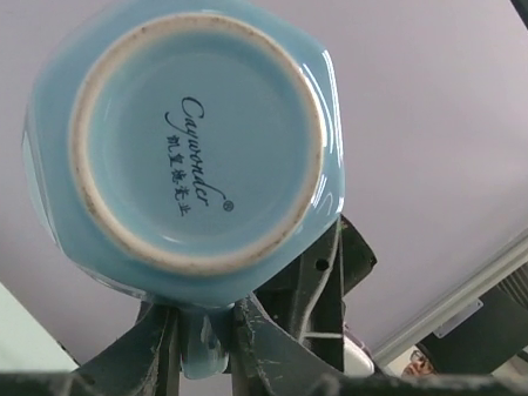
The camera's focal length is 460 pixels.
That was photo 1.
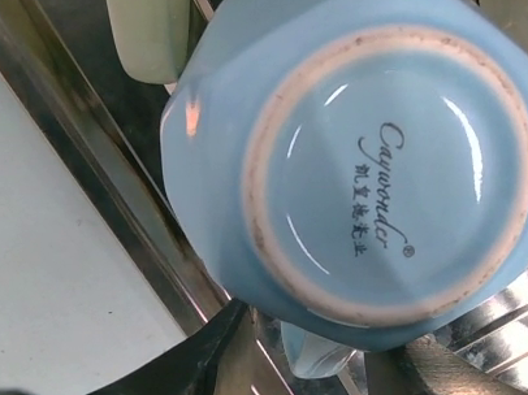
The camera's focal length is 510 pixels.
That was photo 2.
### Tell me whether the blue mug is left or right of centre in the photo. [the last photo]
right

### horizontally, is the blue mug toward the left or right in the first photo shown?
left

